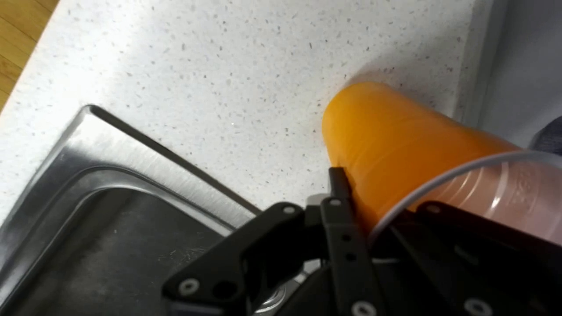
(1) The spot at column 341, row 269 is how far from the camera?
Solution: 3.3 inches or so.
(2) For this photo, is the spot at column 187, row 18 or the spot at column 139, row 245 closer to the camera?
Solution: The spot at column 187, row 18.
(3) What is the depth value of the spot at column 203, row 89?
Solution: The camera is 9.1 inches from the spot at column 203, row 89.
(4) Find the distance between the spot at column 102, row 279 and the camera.
Solution: Depth: 19.9 inches.
(5) What depth does the camera see the spot at column 65, row 90 at?
Solution: About 9.0 inches.
(6) Could you estimate how far the spot at column 153, row 98 is from the camera?
Solution: Its depth is about 9.2 inches.
(7) I'd like to know the distance between the spot at column 203, row 89 and the spot at column 65, row 90.
Solution: They're about 3.9 inches apart.
